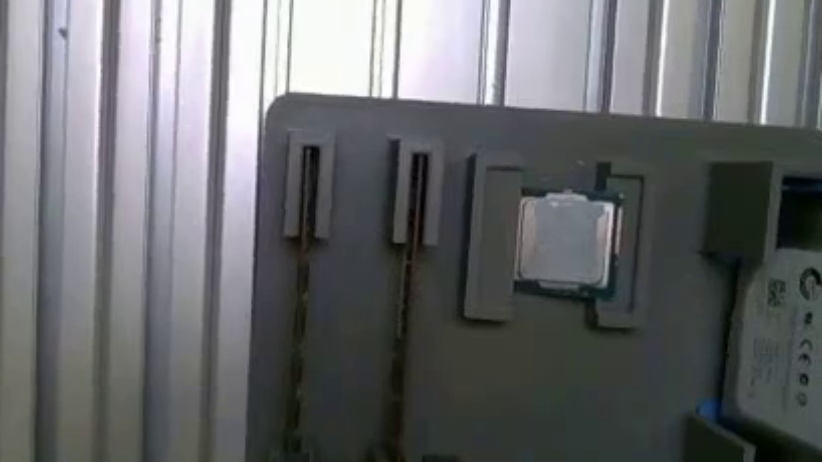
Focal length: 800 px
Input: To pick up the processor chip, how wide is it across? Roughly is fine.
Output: roughly 3 centimeters
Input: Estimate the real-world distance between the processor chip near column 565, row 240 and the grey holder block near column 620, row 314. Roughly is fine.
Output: roughly 3 centimeters
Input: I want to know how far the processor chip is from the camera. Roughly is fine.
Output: roughly 28 centimeters
